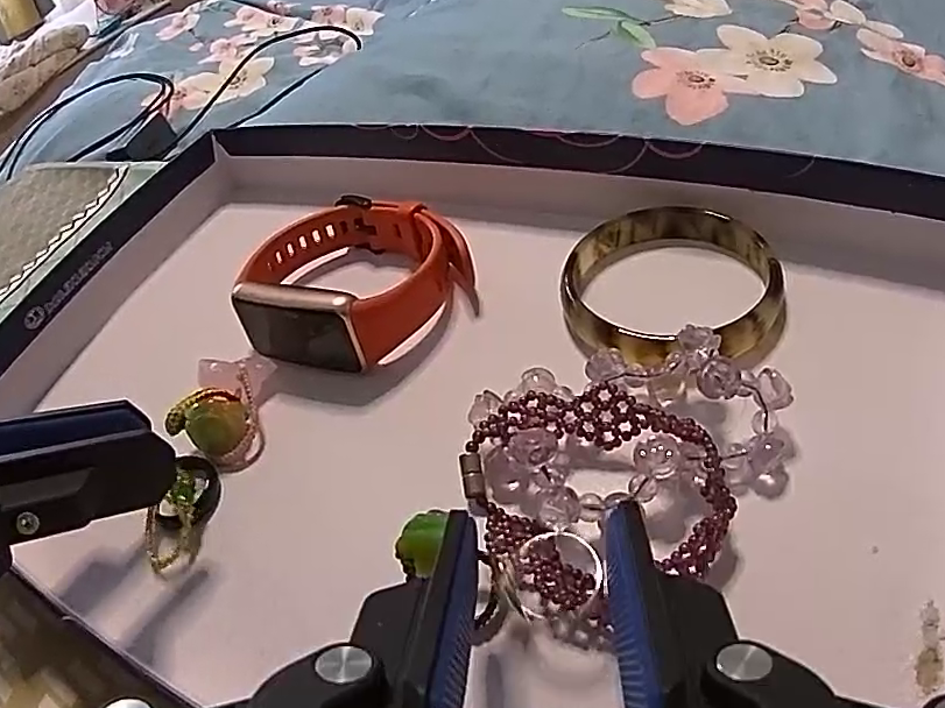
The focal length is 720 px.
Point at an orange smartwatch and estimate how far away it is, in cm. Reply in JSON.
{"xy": [297, 324], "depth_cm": 19.1}
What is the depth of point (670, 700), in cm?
7.6
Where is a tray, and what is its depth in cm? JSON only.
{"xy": [918, 493], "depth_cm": 14.6}
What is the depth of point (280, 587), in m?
0.155
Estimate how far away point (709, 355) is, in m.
0.165
